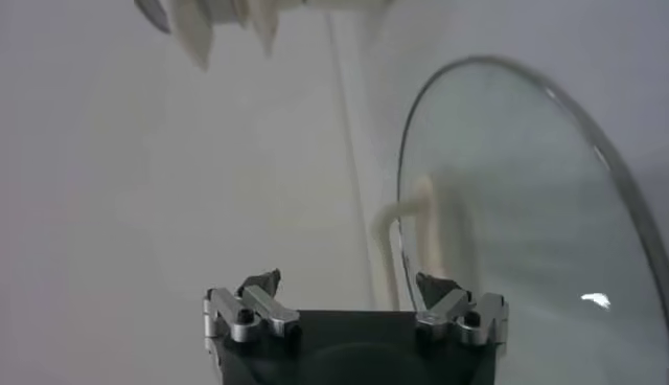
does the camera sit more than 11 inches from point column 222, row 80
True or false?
True.
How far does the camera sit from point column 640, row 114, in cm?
Roughly 13.3 centimeters from the viewpoint.
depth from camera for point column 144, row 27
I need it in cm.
Close to 60.6 centimeters.
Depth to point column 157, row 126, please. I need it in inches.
23.5 inches from the camera.
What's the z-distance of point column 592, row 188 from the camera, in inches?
Maybe 6.2 inches.
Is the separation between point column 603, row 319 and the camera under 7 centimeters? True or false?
False.
